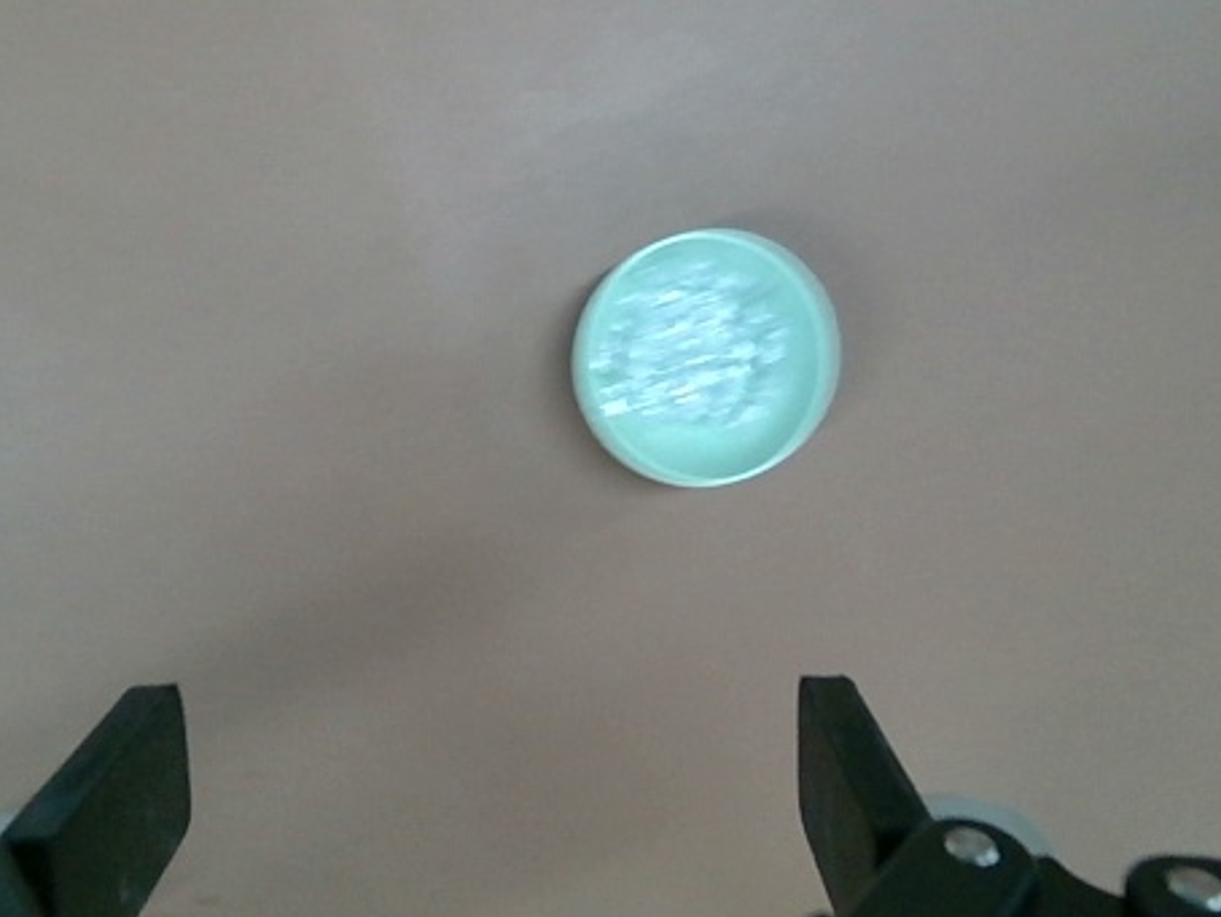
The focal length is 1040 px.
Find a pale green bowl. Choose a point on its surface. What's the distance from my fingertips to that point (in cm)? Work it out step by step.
Where the fingertips would meet: pixel (494, 700), depth ≈ 16.4 cm
Pale green bowl: pixel (692, 453), depth ≈ 57.4 cm
Forward = object depth - fingertip depth = 57.4 - 16.4 = 41.0 cm
Right of the fingertips ≈ 8.2 cm
Down from the fingertips ≈ 1.3 cm
Distance = √(forward² + right² + down²) = √(41.0² + 8.2² + 1.3²) = 41.8 cm
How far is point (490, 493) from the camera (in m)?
0.597
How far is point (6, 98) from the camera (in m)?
0.562
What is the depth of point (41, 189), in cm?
56.7
